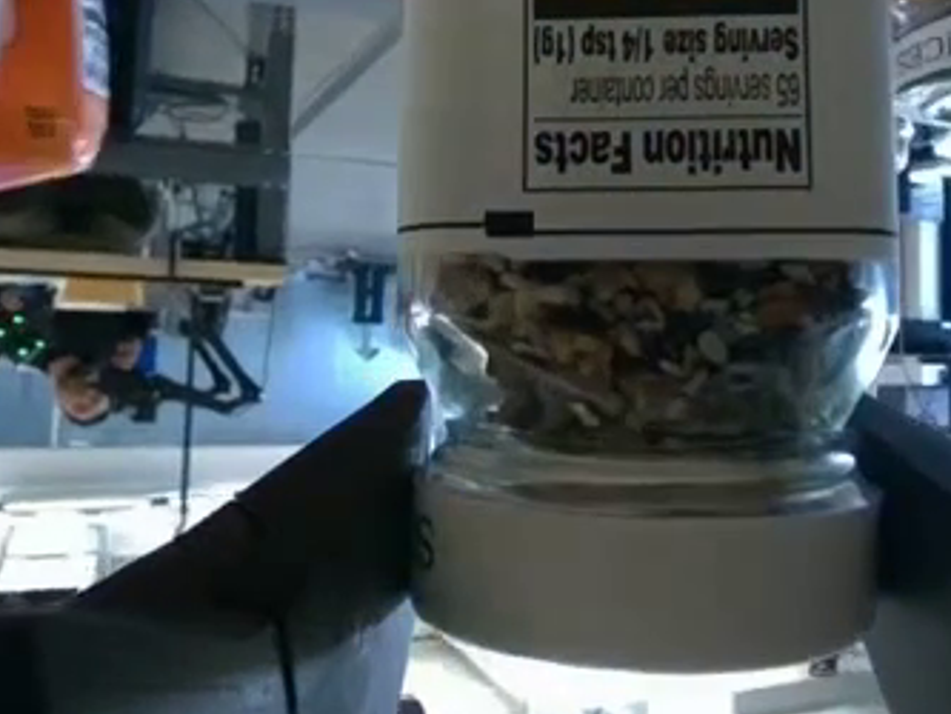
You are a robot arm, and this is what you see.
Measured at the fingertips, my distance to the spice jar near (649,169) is 1.7 in.
